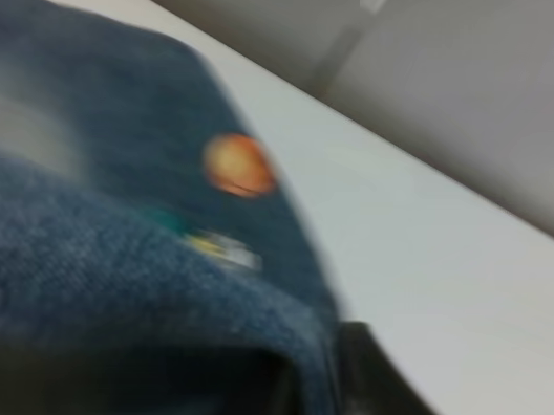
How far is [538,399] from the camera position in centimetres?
28.4

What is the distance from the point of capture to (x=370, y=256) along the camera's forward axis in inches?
11.22

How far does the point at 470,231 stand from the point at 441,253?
0.071ft

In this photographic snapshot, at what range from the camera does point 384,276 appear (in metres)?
0.283

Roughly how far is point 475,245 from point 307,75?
0.118 meters

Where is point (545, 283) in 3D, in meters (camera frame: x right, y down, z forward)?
(0.130, 0.037, 0.309)

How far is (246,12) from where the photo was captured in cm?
32.1

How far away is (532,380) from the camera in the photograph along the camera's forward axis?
287 millimetres

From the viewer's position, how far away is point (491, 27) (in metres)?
0.273

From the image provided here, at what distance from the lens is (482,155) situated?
1.094 feet

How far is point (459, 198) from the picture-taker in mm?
312

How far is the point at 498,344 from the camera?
288 mm

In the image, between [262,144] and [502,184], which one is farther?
[502,184]

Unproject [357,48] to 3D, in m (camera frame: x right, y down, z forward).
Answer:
(0.040, -0.079, 0.316)

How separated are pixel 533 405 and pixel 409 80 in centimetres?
16.2

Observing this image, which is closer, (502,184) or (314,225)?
(314,225)

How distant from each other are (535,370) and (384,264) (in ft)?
0.277

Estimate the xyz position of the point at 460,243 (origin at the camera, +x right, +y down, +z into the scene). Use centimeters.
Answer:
(8.7, 1.7, 30.2)

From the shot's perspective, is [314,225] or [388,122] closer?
[314,225]

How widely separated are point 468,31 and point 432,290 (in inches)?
4.56

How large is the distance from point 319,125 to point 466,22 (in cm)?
7.9
